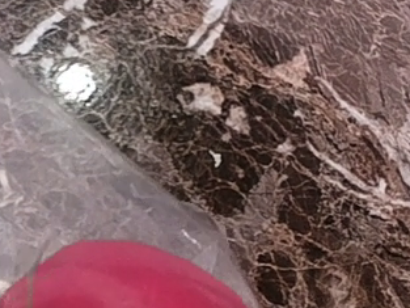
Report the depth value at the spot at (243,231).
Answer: 15.7 centimetres.
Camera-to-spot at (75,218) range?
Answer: 15.8 centimetres.
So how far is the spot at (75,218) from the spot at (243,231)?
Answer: 6.1 centimetres.
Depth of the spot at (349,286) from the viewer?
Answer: 15.4 centimetres.
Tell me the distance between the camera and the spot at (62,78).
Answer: 16.6 centimetres.
